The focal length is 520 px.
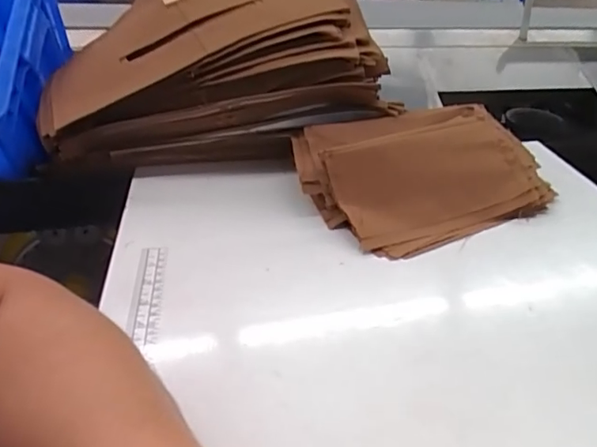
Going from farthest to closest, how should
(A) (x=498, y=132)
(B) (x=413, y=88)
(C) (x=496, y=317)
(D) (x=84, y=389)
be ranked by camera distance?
(B) (x=413, y=88) → (A) (x=498, y=132) → (C) (x=496, y=317) → (D) (x=84, y=389)

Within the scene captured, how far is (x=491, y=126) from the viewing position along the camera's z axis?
1.840ft

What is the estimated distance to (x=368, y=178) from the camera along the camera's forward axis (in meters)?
0.517

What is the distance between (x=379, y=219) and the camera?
50.2 centimetres

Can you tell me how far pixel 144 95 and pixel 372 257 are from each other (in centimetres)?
31.5

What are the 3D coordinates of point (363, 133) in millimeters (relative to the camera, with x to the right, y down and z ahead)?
(71, -98, 545)

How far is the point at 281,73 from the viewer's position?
56.6 centimetres

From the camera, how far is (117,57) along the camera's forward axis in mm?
608

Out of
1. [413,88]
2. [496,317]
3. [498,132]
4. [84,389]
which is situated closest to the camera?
[84,389]

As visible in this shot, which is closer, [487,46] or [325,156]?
[325,156]

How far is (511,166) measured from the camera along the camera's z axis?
1.769ft

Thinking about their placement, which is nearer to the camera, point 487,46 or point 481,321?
point 481,321

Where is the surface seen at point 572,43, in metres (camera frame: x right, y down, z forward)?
(0.602, -0.396, 1.039)

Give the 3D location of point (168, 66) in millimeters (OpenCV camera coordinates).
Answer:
(-143, -177, 586)

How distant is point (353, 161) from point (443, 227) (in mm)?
112

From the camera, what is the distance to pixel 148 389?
28.9 cm

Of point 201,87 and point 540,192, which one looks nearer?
point 540,192

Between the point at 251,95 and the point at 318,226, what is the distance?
163 mm

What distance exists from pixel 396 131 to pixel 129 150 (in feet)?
0.957

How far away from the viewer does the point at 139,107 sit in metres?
0.583

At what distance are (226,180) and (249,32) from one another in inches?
6.64

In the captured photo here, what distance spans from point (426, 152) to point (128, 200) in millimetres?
311

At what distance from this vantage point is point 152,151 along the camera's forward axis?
0.596 metres
